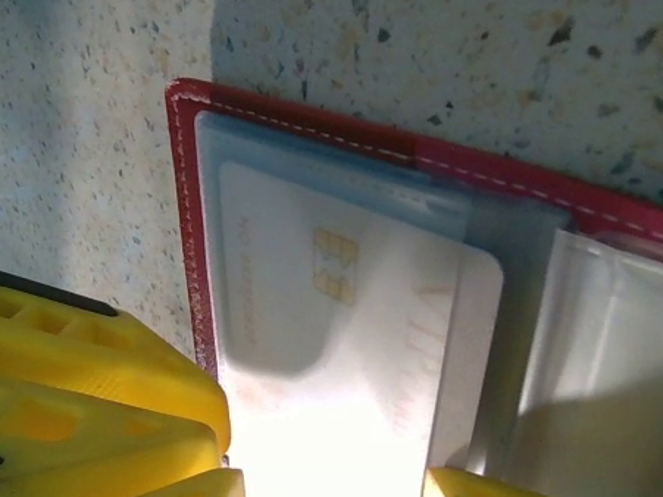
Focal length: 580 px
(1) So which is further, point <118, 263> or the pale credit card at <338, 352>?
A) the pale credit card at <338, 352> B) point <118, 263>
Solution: B
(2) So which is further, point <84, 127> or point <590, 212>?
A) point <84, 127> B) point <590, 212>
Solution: A
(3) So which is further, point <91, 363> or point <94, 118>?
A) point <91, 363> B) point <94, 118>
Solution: B
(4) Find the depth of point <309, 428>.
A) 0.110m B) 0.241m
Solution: A
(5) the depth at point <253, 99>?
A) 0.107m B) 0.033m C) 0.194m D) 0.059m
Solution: A
